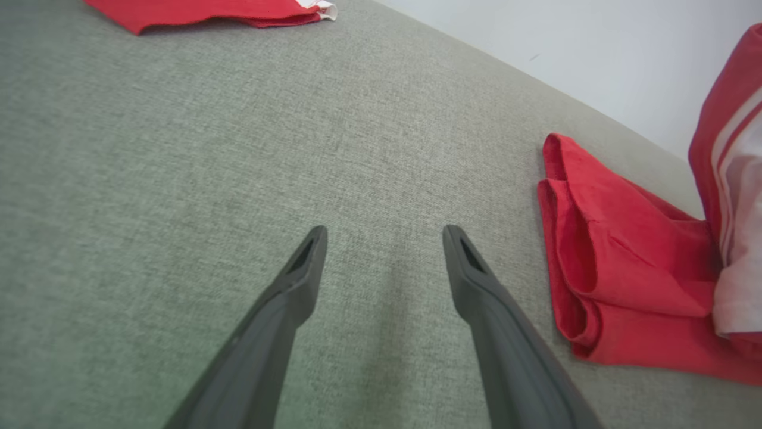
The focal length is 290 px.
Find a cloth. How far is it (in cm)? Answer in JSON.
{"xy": [139, 14], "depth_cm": 13.7}
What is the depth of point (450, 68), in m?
0.243
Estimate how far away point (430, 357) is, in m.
0.112
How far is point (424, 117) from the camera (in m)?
0.181
